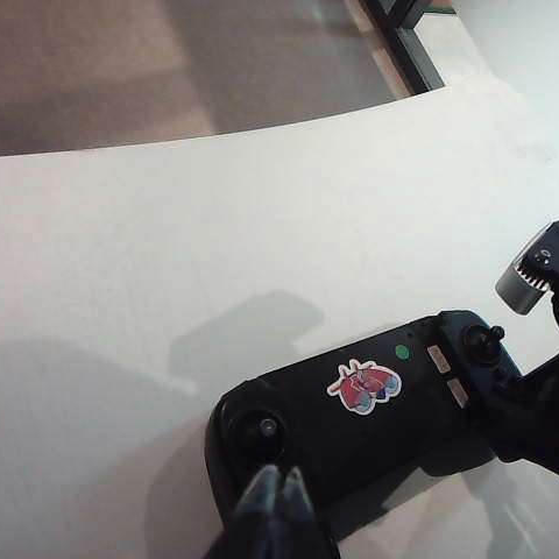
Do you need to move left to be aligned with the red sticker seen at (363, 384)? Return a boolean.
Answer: False
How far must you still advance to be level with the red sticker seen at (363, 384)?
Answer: 19.5 cm.
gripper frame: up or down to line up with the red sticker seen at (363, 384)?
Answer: Down.
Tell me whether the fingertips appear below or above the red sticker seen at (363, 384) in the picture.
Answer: Below.
